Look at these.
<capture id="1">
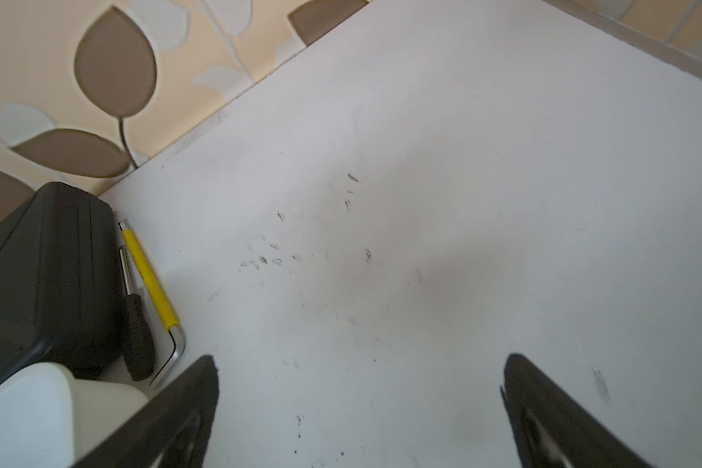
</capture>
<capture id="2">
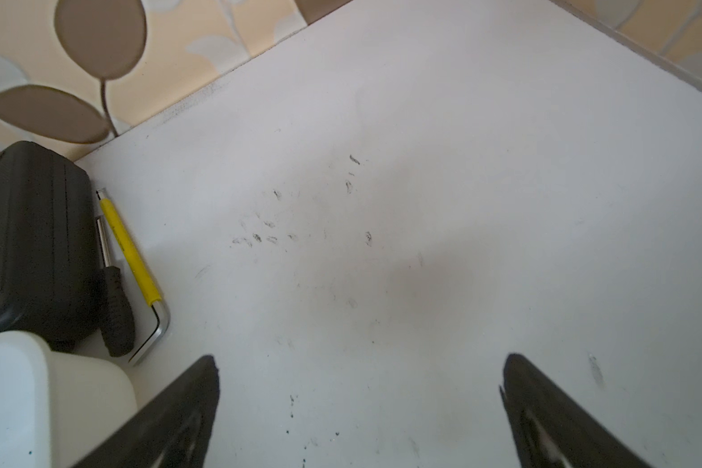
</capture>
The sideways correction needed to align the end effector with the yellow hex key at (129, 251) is 7.7 in to the left.
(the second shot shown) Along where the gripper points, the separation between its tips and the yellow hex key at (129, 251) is 5.8 in.
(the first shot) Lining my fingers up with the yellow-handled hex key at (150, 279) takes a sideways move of 7.5 in to the left.
